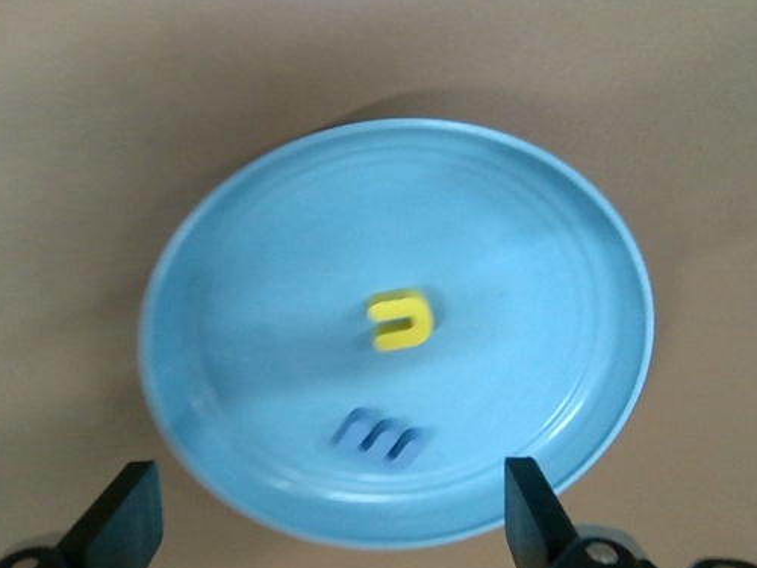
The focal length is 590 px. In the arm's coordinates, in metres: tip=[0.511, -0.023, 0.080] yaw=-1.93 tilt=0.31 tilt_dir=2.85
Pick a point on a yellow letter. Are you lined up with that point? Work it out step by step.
Yellow letter: at (400, 320)
Going straight down, the gripper lands at: (339, 313)
Offset right in the picture ≈ 0.026 m
Offset up in the picture ≈ -0.003 m
Picture right, in the arm's axes = (cos(yaw), sin(yaw)) = (cos(-1.93), sin(-1.93)) = (-0.352, -0.936)
Picture up, in the arm's axes = (-sin(yaw), cos(yaw)) = (0.936, -0.352)
Move = offset right × picture right + offset up × picture up = 0.026 × (-0.352, -0.936) + (-0.003) × (0.936, -0.352) = (-0.012, -0.023) m
Goal = tip + move = (0.511, -0.023) + (-0.012, -0.023) = (0.499, -0.046) m
Distance to move = √((-0.012)² + (-0.023)²) = 0.026 m
Lined up (within 0.02 m)? 0.026 ≥ 0.02, so no
